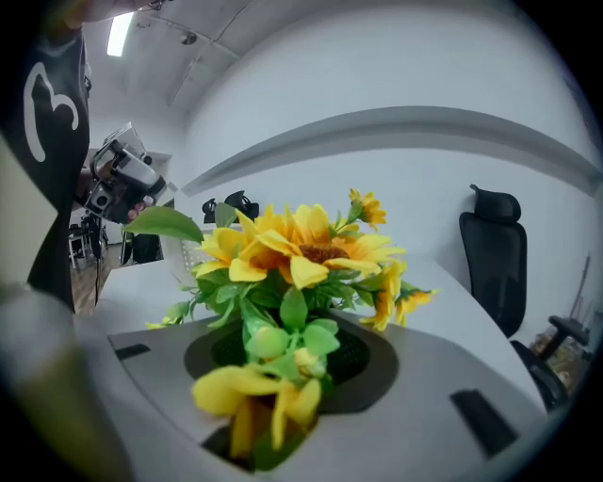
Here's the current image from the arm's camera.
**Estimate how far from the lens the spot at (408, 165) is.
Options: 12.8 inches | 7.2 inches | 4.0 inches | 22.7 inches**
22.7 inches

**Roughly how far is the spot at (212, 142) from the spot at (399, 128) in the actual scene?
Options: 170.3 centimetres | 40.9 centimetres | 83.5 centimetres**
170.3 centimetres

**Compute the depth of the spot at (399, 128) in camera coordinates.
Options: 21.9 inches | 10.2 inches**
21.9 inches

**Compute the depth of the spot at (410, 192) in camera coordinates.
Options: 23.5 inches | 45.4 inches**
23.5 inches

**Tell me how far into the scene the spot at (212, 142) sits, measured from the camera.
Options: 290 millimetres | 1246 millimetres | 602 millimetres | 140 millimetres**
1246 millimetres

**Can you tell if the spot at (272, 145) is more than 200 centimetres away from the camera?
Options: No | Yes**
No

